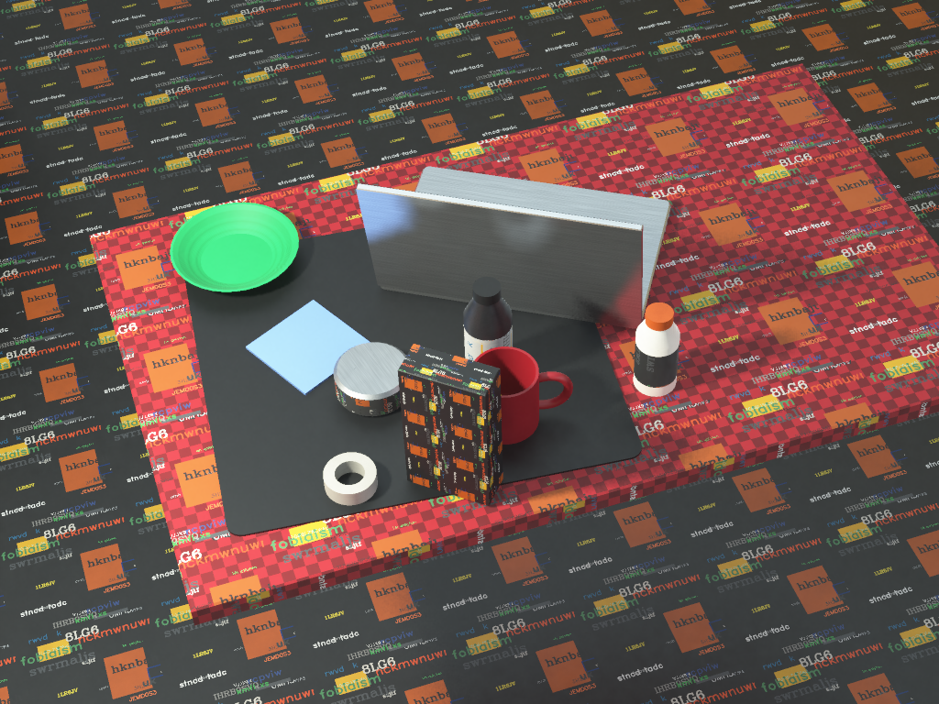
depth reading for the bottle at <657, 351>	6.2 ft.
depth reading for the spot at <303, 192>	7.1 ft.
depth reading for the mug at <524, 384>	6.3 ft.
